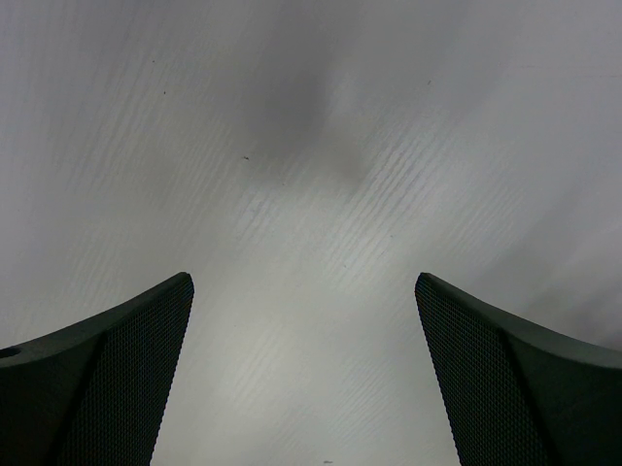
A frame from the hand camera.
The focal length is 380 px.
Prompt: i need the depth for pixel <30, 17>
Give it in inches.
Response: 5.3 inches

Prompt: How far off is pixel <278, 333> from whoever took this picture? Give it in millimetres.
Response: 222 millimetres

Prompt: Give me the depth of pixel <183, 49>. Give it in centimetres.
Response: 14.3 centimetres

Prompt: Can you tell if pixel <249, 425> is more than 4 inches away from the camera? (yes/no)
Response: yes

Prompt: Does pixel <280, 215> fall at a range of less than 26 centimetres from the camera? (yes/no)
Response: yes

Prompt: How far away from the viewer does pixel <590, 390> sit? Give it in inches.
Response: 2.4 inches

